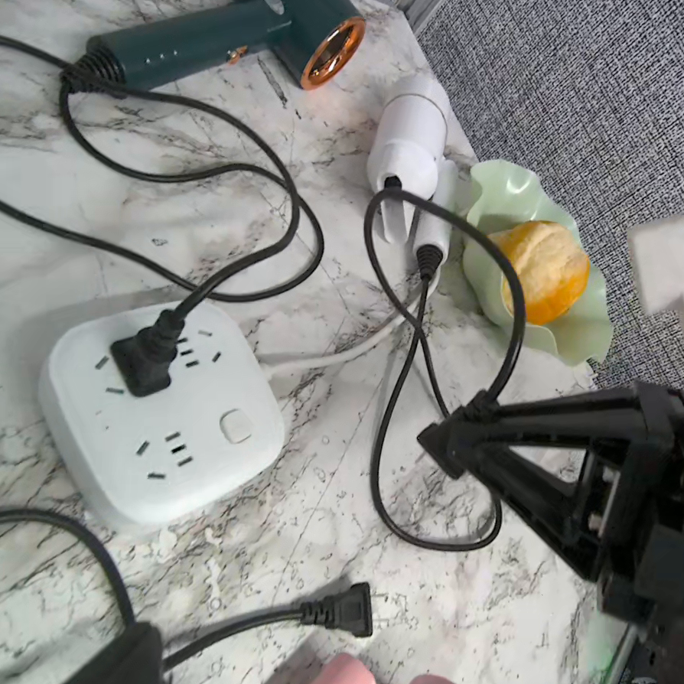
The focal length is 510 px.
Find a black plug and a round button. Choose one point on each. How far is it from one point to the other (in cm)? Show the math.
Black plug: pixel (340, 612), depth: about 28.1 cm
Round button: pixel (232, 425), depth: about 26.4 cm
Gap across the image: about 11.1 cm
Depth gap = 28.1 - 26.4 = 1.7 cm
Total distance = sqrt(gap across the image^2 + depth gap^2) = sqrt(11.1^2 + 1.7^2) = 11.2 cm
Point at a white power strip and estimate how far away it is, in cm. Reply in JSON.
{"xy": [156, 453], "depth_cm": 23.5}
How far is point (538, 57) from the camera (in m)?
0.638
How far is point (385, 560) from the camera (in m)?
0.329
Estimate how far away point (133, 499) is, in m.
0.221
